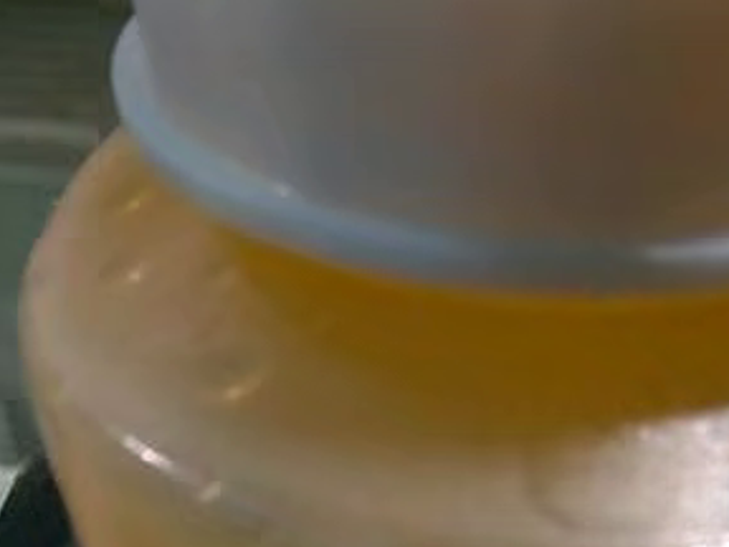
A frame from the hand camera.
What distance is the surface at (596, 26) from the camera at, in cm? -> approx. 10.5 centimeters
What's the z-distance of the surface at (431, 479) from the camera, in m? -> approx. 0.063 meters
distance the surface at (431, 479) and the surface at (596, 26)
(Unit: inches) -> approx. 2.4 inches
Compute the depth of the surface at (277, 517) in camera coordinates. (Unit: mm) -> approx. 60 millimeters
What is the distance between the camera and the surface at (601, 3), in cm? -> approx. 10.4 centimeters
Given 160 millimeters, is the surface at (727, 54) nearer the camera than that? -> yep
